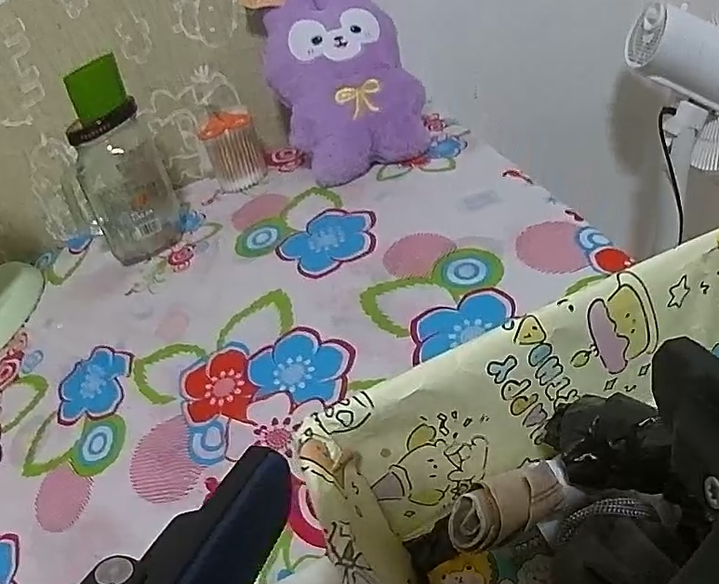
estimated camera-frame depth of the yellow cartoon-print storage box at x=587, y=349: 21 centimeters
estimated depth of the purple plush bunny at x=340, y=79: 51 centimeters
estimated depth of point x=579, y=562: 16 centimeters
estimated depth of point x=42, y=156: 58 centimeters
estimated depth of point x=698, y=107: 60 centimeters
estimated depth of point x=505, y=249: 40 centimeters
